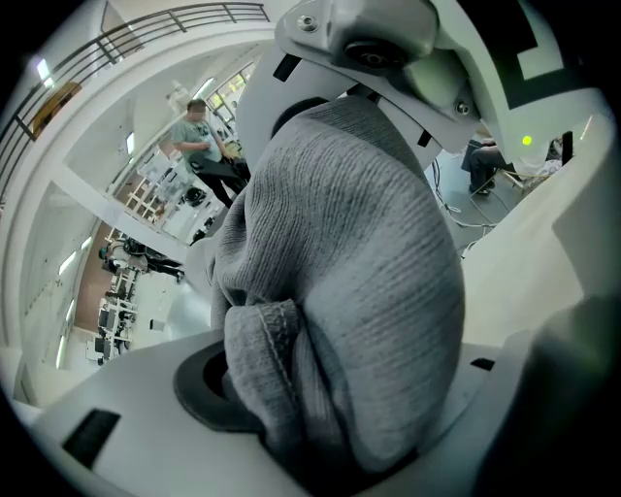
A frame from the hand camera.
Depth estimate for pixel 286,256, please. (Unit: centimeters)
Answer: 8.7cm.
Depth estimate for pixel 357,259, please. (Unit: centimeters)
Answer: 6.8cm.
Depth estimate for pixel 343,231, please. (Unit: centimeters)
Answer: 7.3cm.
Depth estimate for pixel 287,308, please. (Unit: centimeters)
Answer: 8.1cm.
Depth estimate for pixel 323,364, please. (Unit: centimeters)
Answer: 7.1cm.
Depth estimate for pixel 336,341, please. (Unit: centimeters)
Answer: 7.0cm.
